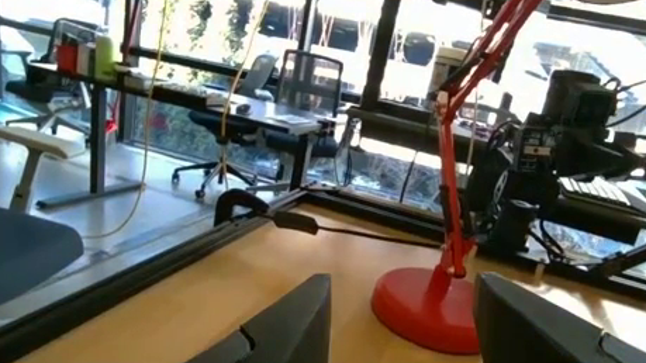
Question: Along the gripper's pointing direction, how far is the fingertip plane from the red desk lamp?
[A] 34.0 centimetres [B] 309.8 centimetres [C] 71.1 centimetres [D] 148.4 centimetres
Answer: A

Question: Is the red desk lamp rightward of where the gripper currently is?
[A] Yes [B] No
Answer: A

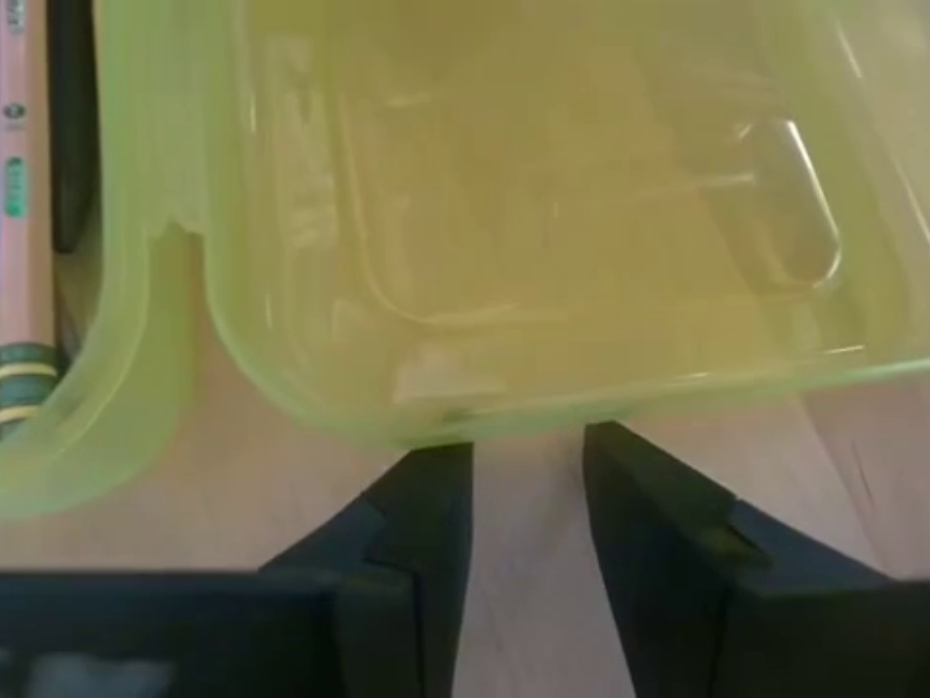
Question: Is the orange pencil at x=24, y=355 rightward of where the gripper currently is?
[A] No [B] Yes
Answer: A

